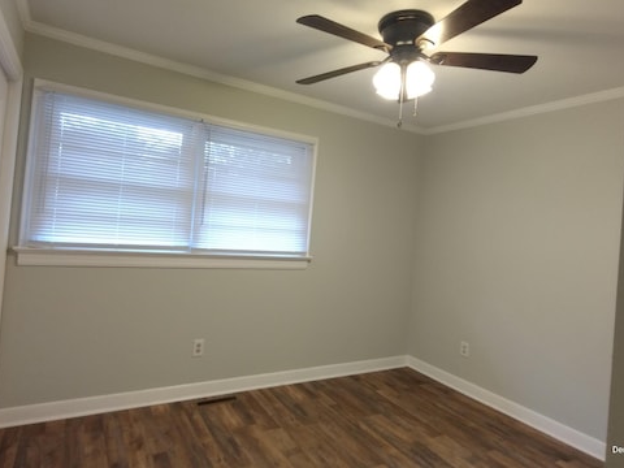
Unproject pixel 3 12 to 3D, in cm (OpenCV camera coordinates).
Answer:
(-135, -97, 160)

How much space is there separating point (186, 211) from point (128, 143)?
0.59 metres

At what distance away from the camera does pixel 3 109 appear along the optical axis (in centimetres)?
204

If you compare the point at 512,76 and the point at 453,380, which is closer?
the point at 512,76

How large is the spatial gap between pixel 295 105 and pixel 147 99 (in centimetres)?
116

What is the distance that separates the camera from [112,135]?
8.01 ft

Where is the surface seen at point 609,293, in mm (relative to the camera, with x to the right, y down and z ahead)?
(1907, 382, 2549)

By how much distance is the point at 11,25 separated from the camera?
179 cm

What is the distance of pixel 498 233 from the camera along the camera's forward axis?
3.23m

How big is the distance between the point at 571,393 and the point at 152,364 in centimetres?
291

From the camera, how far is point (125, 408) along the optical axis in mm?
2524

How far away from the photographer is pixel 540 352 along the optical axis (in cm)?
290

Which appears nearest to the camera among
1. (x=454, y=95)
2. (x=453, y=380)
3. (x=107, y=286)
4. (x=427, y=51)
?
(x=427, y=51)

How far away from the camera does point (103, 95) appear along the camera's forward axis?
2377 millimetres

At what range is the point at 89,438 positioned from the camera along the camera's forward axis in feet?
7.13

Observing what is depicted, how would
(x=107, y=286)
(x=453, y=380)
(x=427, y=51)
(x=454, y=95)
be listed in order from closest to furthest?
(x=427, y=51) → (x=107, y=286) → (x=454, y=95) → (x=453, y=380)

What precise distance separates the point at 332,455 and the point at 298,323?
1145 mm

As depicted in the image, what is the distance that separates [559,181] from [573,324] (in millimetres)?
1012

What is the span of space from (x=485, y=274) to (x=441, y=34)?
222cm

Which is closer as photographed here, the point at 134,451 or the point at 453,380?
the point at 134,451

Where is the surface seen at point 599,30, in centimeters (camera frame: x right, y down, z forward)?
(138, -98, 190)

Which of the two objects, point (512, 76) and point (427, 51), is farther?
point (512, 76)

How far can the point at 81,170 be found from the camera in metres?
2.34
